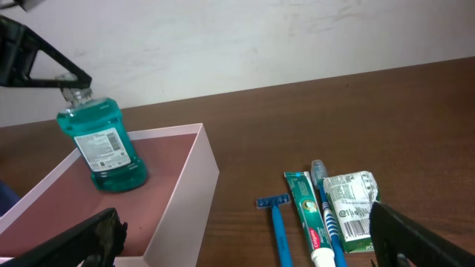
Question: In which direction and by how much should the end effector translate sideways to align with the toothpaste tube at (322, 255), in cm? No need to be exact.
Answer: Right: 8 centimeters

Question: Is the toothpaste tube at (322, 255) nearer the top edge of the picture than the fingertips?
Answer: No

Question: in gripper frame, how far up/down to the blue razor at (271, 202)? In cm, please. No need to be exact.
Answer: Down: 13 centimeters

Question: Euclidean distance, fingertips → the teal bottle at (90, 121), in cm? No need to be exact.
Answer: 26 centimeters

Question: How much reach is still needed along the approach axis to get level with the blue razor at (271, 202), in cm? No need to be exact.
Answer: 16 centimeters

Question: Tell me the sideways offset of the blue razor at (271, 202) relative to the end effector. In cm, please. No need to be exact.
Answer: Right: 4 centimeters

